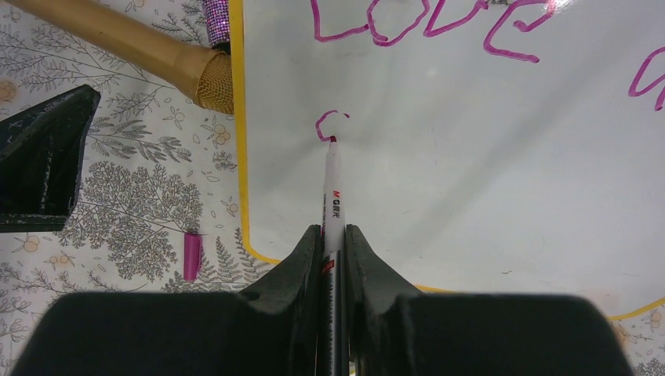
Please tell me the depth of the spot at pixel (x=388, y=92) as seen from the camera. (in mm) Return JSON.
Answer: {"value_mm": 160}
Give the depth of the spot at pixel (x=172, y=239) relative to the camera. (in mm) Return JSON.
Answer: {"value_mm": 307}
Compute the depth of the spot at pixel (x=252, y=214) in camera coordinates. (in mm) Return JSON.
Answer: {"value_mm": 241}
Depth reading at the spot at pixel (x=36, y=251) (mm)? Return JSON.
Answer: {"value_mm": 299}
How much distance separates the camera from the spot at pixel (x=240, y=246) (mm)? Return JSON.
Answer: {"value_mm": 311}
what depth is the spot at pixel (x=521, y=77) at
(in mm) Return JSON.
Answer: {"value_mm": 148}
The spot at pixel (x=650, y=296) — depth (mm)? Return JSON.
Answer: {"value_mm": 279}
